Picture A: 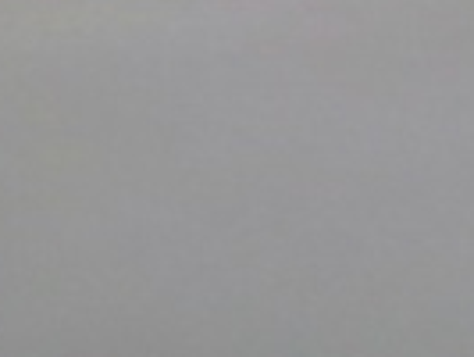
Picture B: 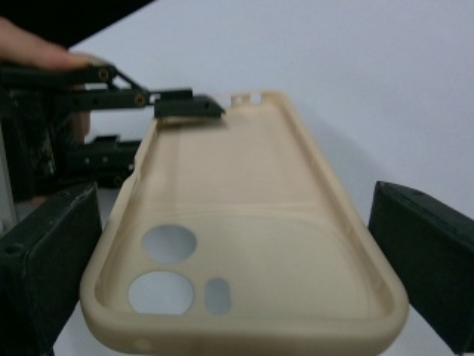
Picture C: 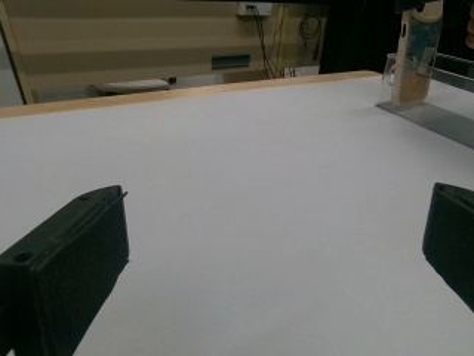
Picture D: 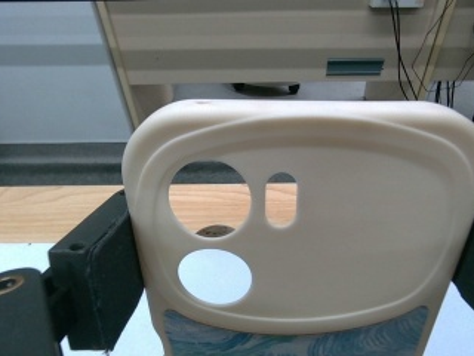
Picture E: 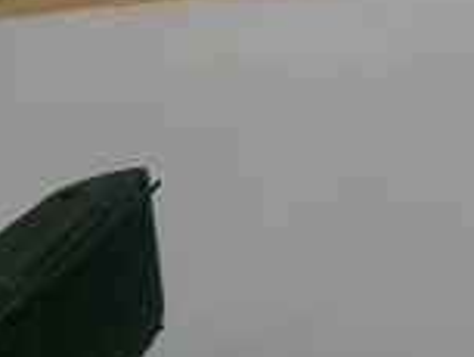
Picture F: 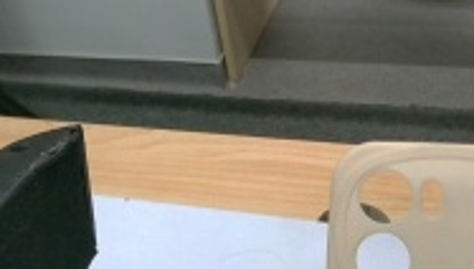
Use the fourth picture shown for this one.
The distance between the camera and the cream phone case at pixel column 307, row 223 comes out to 7 centimeters.
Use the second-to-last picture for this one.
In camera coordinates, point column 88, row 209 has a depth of 8 centimeters.
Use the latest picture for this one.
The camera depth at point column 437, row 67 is 155 centimeters.
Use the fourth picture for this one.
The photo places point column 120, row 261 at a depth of 8 centimeters.
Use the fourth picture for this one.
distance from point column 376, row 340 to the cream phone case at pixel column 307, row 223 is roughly 4 centimeters
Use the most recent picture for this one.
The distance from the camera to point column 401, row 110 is 142 centimeters.
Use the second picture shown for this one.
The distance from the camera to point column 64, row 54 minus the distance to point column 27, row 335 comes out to 10 centimeters.
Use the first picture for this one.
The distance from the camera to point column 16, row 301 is 22 centimeters.
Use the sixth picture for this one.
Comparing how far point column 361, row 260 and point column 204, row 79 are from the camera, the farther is point column 204, row 79.
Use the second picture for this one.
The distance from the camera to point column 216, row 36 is 36 centimeters.
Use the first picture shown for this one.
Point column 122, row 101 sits 31 centimeters from the camera.
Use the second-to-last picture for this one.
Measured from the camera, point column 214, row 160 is 29 centimeters away.
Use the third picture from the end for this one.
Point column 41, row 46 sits 122 centimeters from the camera.
